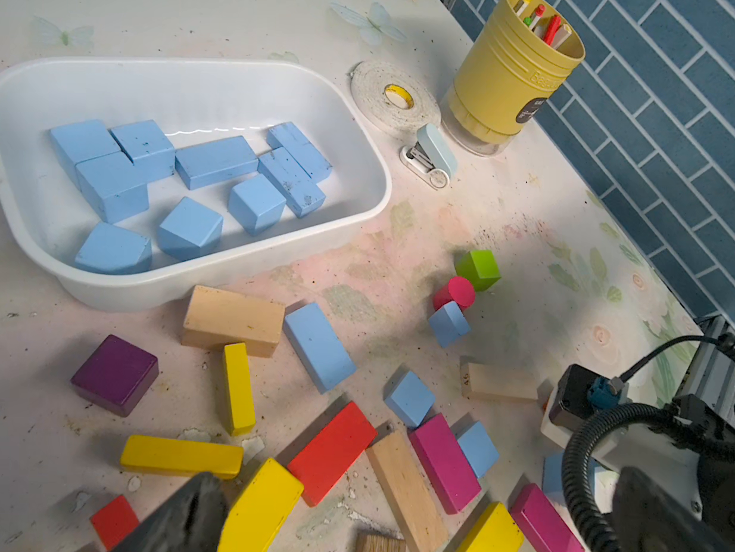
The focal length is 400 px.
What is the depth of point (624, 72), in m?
0.637
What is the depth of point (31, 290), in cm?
24.6
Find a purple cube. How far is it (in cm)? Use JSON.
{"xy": [113, 379], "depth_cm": 22.1}
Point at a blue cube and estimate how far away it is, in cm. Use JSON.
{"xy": [113, 185], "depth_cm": 26.8}
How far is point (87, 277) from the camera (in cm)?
21.0
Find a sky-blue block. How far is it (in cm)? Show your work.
Pixel: (327, 362)
Edges: (296, 311), (340, 382)
Apparent span = √((340 - 296)² + (382 - 311)²) = 84 px
True span ≈ 6.0 cm
Depth = focal length · true span / apparent span = 400 · 6.0 / 84 = 28.6 cm
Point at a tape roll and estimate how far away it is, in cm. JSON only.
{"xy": [395, 98], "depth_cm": 51.5}
